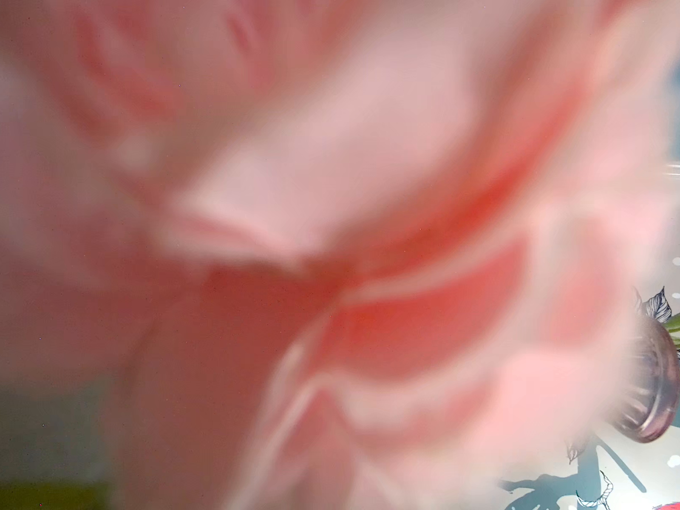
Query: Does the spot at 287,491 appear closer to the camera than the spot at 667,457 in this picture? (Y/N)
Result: Y.
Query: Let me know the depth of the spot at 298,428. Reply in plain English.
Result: The spot at 298,428 sits 0.067 m from the camera.
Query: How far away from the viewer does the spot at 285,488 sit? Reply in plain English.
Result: Relative to the camera, the spot at 285,488 sits at a depth of 0.062 m.
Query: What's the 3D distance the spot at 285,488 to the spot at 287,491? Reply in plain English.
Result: The Euclidean distance from the spot at 285,488 to the spot at 287,491 measures 0.001 m.
